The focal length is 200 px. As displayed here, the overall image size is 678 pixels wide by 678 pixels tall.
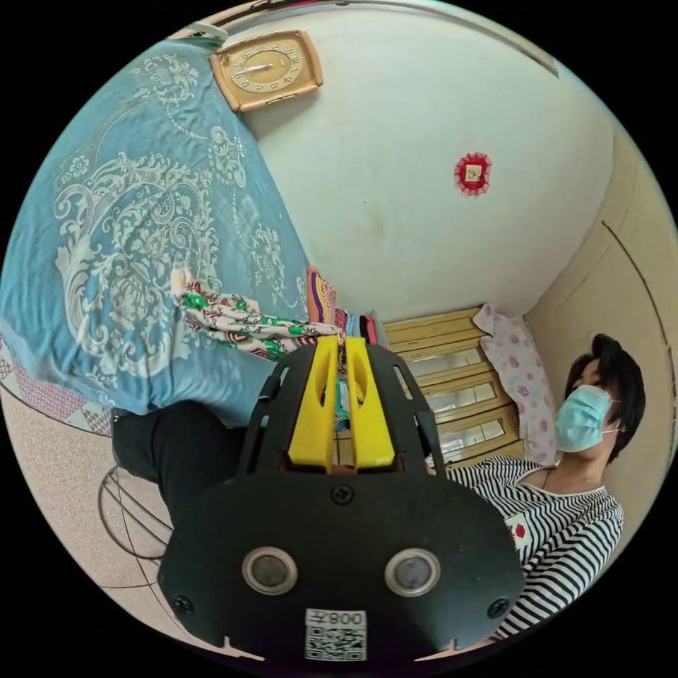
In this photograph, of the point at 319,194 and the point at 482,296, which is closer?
the point at 319,194

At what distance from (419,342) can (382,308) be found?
0.69 m

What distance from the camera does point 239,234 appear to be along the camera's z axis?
0.65 meters

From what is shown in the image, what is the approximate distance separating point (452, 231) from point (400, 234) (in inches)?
19.20

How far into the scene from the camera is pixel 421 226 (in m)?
1.40

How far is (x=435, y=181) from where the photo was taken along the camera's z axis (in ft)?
3.37

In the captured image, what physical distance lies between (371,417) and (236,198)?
3.143 feet

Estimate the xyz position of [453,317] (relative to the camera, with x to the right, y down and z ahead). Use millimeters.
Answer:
(1592, -395, 2530)

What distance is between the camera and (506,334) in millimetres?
2242

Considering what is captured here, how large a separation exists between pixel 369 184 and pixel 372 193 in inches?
2.78

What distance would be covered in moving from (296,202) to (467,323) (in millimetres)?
2533

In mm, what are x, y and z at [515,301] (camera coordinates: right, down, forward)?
(2879, -726, 2460)

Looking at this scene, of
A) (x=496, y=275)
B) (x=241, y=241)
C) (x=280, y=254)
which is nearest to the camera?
(x=241, y=241)

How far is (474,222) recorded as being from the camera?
4.269ft

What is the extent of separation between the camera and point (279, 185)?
995 millimetres

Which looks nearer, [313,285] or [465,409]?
[313,285]

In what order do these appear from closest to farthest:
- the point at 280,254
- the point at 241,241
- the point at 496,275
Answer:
1. the point at 241,241
2. the point at 280,254
3. the point at 496,275

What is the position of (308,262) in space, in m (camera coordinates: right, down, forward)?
(-0.285, -0.719, 1.620)

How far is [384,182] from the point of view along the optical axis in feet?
3.46

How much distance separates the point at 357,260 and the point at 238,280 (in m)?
1.31

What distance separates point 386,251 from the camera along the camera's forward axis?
163.7 cm

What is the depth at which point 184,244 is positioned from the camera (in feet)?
1.27
